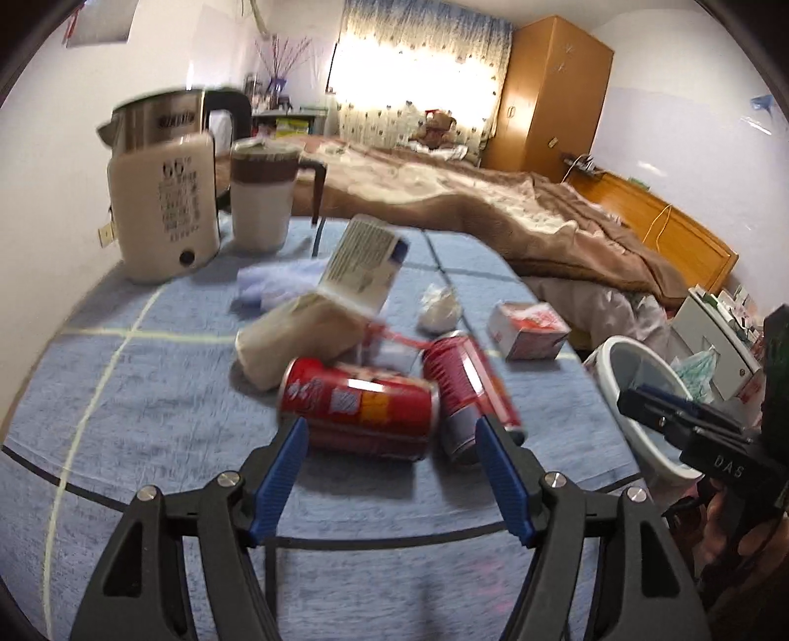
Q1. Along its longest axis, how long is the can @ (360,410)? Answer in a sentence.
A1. It comes to about 86 millimeters.

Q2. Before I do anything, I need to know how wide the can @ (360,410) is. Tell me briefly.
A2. About 48 millimeters across.

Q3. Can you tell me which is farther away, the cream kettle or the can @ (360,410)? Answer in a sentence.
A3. The cream kettle is further away.

